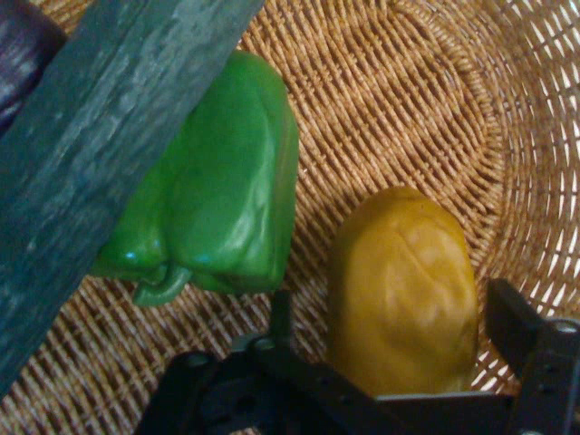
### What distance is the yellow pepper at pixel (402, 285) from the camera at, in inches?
6.9 inches

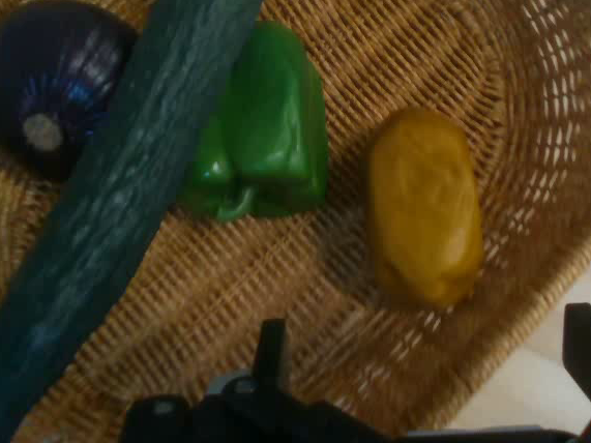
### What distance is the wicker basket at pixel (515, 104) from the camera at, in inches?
12.7 inches

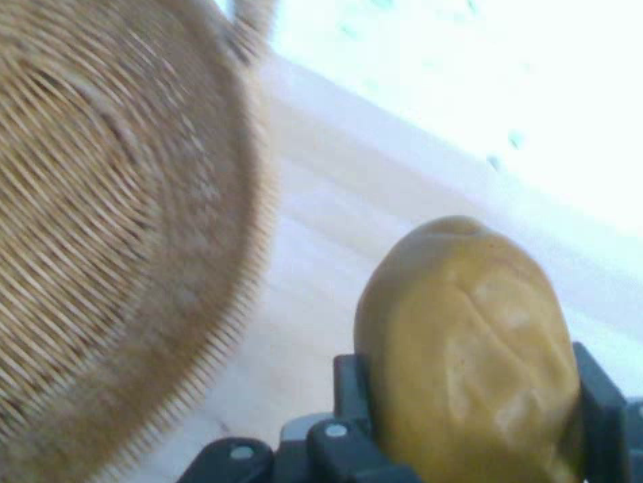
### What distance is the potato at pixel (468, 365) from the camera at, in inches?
5.9 inches

